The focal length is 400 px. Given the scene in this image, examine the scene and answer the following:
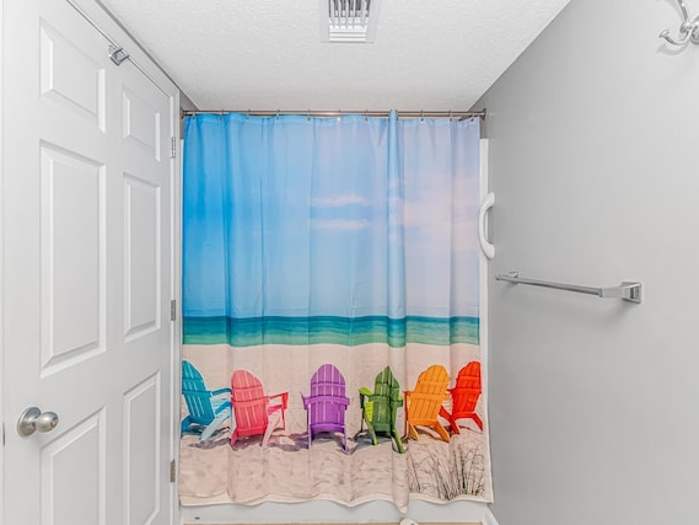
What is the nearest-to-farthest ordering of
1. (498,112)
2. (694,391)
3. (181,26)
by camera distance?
(694,391) → (181,26) → (498,112)

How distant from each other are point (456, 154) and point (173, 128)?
1419 millimetres

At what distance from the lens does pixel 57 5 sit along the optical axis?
3.63ft

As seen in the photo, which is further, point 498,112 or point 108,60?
point 498,112

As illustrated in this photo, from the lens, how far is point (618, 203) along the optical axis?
112 centimetres

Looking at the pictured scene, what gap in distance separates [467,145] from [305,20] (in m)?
1.06

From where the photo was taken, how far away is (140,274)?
1613mm

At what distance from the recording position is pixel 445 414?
6.92 feet

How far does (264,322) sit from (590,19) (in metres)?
1.79

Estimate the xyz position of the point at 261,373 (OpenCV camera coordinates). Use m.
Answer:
(-0.46, 0.58, 2.08)

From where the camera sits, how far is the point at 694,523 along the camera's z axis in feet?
2.95

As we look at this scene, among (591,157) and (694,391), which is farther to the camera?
(591,157)

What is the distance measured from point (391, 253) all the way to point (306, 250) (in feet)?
1.44

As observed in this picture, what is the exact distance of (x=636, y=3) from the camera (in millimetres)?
1047

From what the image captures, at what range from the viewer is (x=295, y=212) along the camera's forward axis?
2081 millimetres

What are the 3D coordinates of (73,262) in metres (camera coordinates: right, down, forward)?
(-0.83, 0.00, 1.19)

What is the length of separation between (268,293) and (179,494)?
1.12 meters

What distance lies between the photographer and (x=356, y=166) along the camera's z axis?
209cm

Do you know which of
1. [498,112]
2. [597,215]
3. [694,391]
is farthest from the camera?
[498,112]

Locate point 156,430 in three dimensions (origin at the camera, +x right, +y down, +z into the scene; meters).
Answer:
(-0.87, 0.76, 1.78)

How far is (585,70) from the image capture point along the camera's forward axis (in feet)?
4.12

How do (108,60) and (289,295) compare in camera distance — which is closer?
(108,60)

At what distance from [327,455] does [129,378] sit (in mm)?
1088
